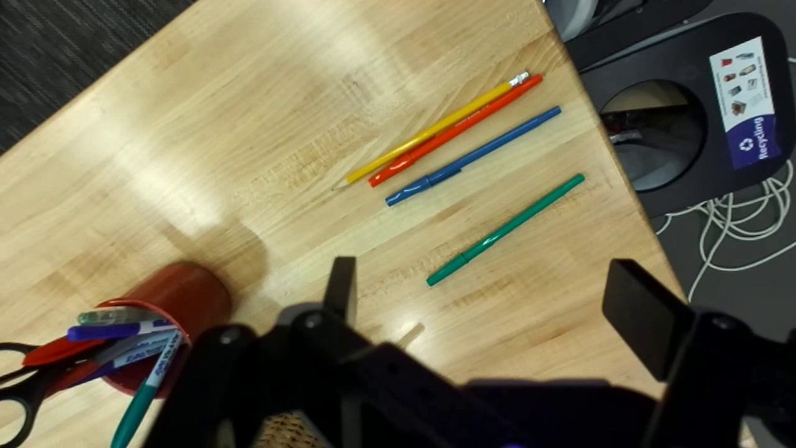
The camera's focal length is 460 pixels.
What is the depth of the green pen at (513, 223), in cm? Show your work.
True span: about 15.4 cm
Edges: (427, 283), (583, 176)
Apparent span = sqrt((583 - 427)^2 + (283 - 176)^2) = 189 px
Distance = focal length * true span / apparent span = 460 * 15.4 / 189 = 37.5 cm
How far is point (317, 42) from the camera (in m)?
0.340
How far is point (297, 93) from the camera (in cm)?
35.5
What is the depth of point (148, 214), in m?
0.403
